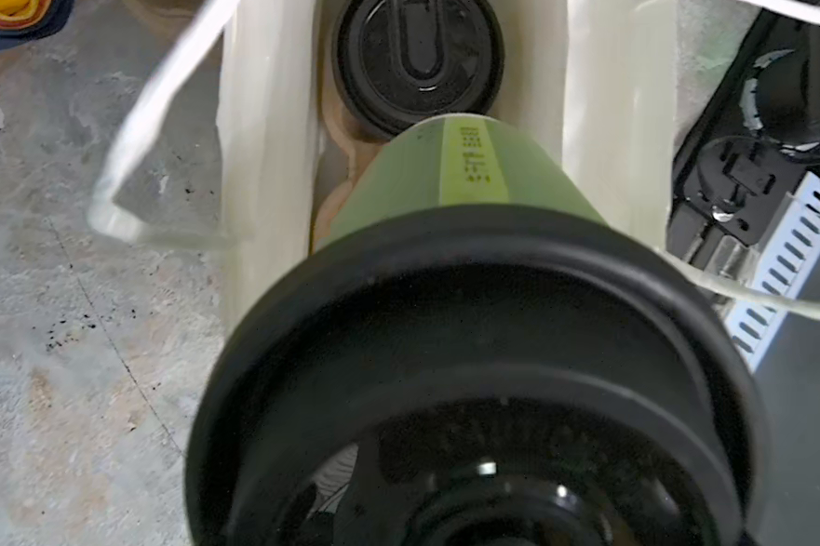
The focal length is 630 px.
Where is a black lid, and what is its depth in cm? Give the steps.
Position in the image: (420, 42)
Endpoints: (333, 65), (497, 24)
Apparent size = √((497 − 333)² + (65 − 24)²) = 169 px
True size ≈ 8.4 cm
Depth = focal length × true size / apparent size = 630 × 8.4 / 169 = 31.3 cm
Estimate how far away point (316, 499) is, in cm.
7.5
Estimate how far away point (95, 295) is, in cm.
40.6
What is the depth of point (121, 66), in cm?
41.7
